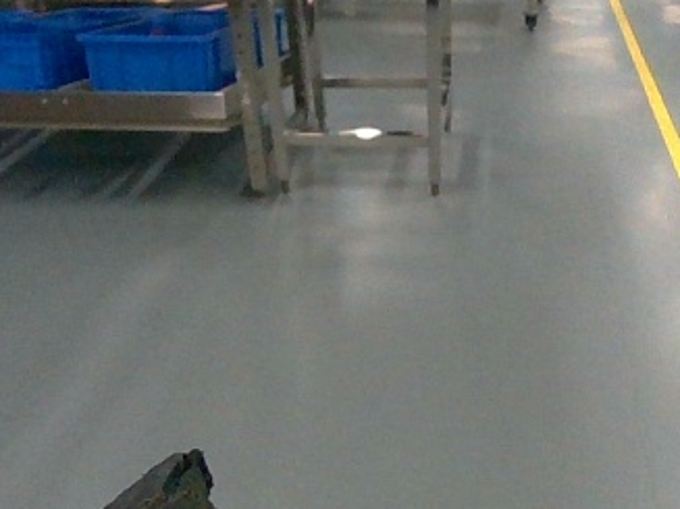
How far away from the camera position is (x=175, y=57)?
237.9 centimetres

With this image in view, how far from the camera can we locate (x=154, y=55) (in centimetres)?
238.8

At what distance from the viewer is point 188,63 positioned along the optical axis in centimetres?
237.8

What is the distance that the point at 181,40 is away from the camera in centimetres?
235.4
